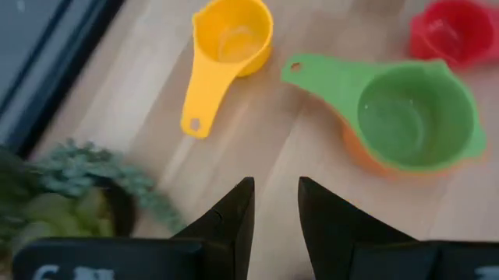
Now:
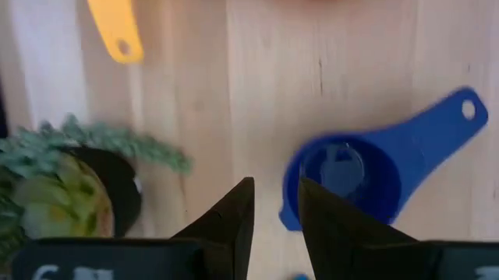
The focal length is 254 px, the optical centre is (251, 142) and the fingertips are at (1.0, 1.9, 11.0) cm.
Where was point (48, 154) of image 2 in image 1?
[83, 179]
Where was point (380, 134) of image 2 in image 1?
out of view
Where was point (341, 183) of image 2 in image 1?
out of view
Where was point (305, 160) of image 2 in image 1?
out of view
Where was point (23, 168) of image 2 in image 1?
[55, 183]
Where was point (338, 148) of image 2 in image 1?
out of view
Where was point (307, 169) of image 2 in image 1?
out of view
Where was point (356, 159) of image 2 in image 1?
out of view
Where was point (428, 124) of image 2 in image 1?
out of view
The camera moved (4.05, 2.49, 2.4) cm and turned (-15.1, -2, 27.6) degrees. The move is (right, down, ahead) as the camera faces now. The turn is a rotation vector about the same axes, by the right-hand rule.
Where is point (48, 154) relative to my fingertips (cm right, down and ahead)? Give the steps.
Match in image 1: (83, 179)
Lens distortion: small
Without the rotation = (83, 179) rotated by (15.1, 2, -27.6) degrees = (120, 182)
Shift in x = 120 - 48 = 72 px
Pixels from centre = 120 - 251 = -131 px
Depth = (focal length * move right - pixels from centre * move ahead) / shift = (254 * 4.05 - (-131) * 2.4) / 72 = (1028.7 - (-314.4)) / 72 = 1343.1 / 72 = 18.7 cm
Right of the camera: about -15.2 cm
Down from the camera: about 0.9 cm
From the fingertips = (right, down, depth) - fingertips = (-15.2, 0.9, 18.7) - (1.0, 1.9, 11.0) = (-16.2, -1.0, 7.7) cm
Between the fingers? no
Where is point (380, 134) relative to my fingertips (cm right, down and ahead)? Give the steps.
Match in image 1: out of view, so can't triangulate
Estimated depth: about 15.1 cm
Right of the camera = (x - centre x) * depth / focal length = (380 - 251) * 15.1 / 254 = 7.7 cm
Down from the camera = (y - centre y) * depth / focal length = (134 - 142) * 15.1 / 254 = -0.5 cm
From the fingertips = (right, down, depth) - fingertips = (7.7, -0.5, 15.1) - (1.0, 1.9, 11.0) = (6.7, -2.4, 4.1) cm
Between the fingers? no
